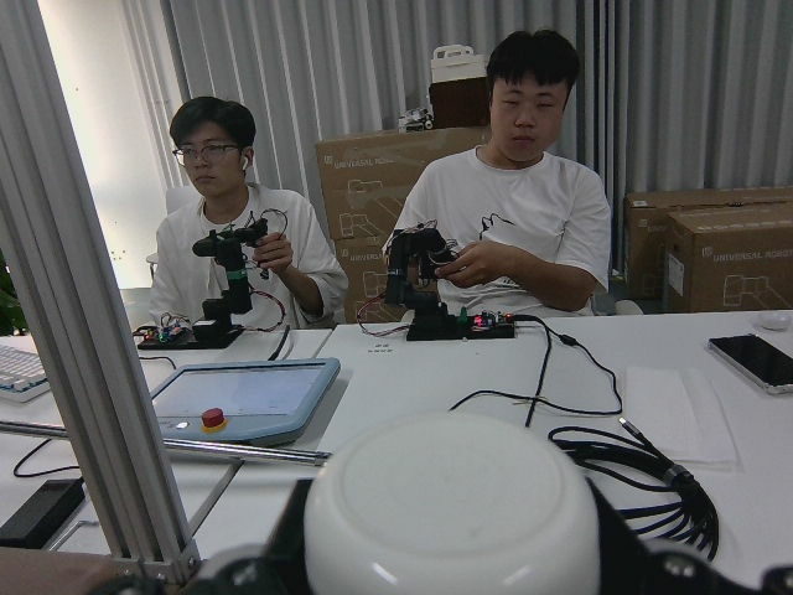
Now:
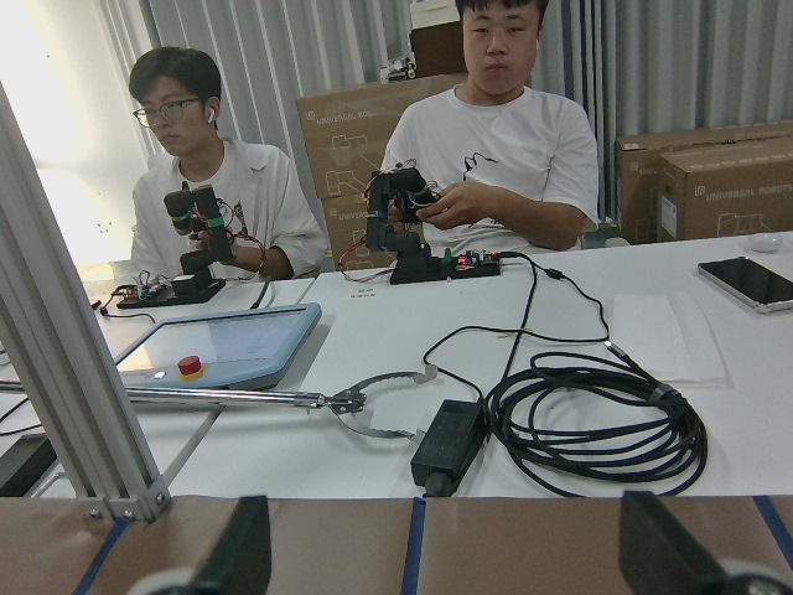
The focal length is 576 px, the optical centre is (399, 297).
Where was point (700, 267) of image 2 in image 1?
[711, 342]
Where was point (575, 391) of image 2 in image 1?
[589, 469]
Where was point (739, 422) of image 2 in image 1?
[749, 508]
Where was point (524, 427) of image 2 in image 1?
hidden
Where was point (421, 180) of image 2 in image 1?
[441, 240]
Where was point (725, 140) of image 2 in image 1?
[732, 202]
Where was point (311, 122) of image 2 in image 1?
[329, 165]
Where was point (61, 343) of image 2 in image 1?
[115, 413]
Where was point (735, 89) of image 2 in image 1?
[743, 153]
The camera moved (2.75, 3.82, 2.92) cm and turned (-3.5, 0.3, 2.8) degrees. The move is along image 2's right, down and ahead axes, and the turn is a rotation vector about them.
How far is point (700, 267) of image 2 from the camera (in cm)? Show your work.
In image 1: (711, 342)
Lens distortion: small
Without the rotation = (711, 342) rotated by (3.5, -0.3, -2.8) degrees = (707, 292)
Parallax in y = 292 − 267 = 25 px
Pixels from centre = 292 − 297 = -5 px
Depth = (focal length × move down − pixels from centre × move ahead) / parallax = (576 × 3.82 − (-5) × 2.92) / 25 = (2200.32 − (-14.6)) / 25 = 2214.92 / 25 = 88.6 cm
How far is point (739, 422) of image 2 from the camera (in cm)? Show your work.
In image 1: (749, 508)
Lens distortion: small
Without the rotation = (749, 508) rotated by (3.5, -0.3, -2.8) degrees = (747, 452)
Parallax in y = 452 − 422 = 30 px
Pixels from centre = 452 − 297 = 155 px
Depth = (focal length × move down − pixels from centre × move ahead) / parallax = (576 × 3.82 − 155 × 2.92) / 30 = (2200.32 − 452.6) / 30 = 1747.72 / 30 = 58.3 cm
